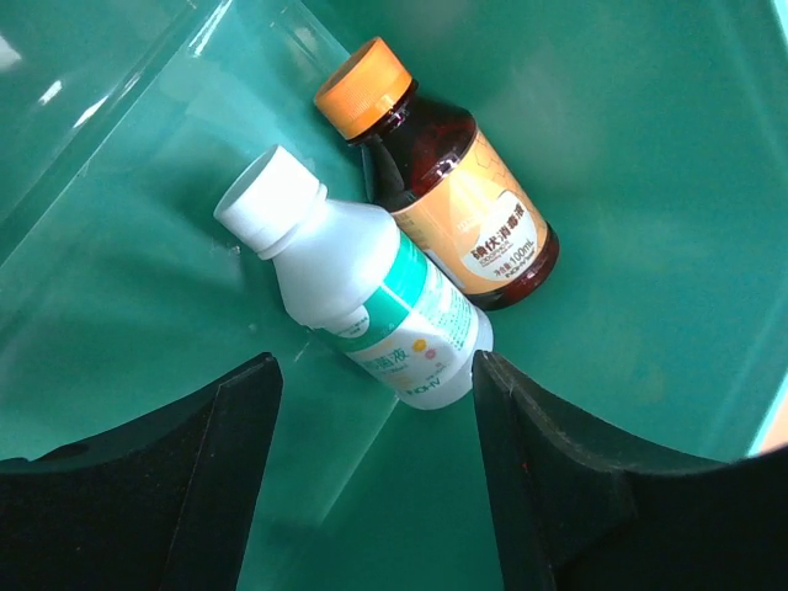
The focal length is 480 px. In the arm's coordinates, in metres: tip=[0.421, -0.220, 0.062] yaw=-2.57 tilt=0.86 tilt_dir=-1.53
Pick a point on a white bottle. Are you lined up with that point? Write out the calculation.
White bottle: at (357, 282)
Where the gripper would land if it went straight down: (365, 356)
Offset right in the image: about -0.006 m
Offset up in the image: about 0.025 m
Image right, in the arm's axes = (cos(yaw), sin(yaw)) = (cos(-2.57), sin(-2.57)) = (-0.841, -0.541)
Image up, in the arm's axes = (-sin(yaw), cos(yaw)) = (0.541, -0.841)
Move = offset right * image right + offset up * image up = -0.006 * (-0.841, -0.541) + 0.025 * (0.541, -0.841) = (0.019, -0.018) m
Target = tip + move = (0.421, -0.220) + (0.019, -0.018) = (0.440, -0.238) m
Distance to move = sqrt(0.019^2 + (-0.018)^2) = 0.026 m
Lined up (within 0.02 m)? 0.026 >= 0.02, so no
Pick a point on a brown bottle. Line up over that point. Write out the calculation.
Brown bottle: at (436, 175)
Where the gripper would land if it went straight down: (365, 356)
Offset right in the image: about 0.022 m
Offset up in the image: about 0.057 m
Image right, in the arm's axes = (cos(yaw), sin(yaw)) = (cos(-2.57), sin(-2.57)) = (-0.841, -0.541)
Image up, in the arm's axes = (-sin(yaw), cos(yaw)) = (0.541, -0.841)
Move = offset right * image right + offset up * image up = 0.022 * (-0.841, -0.541) + 0.057 * (0.541, -0.841) = (0.012, -0.060) m
Target = tip + move = (0.421, -0.220) + (0.012, -0.060) = (0.433, -0.280) m
Distance to move = sqrt(0.012^2 + (-0.060)^2) = 0.061 m
Lined up before moving (within 0.02 m)? 0.061 >= 0.02, so no
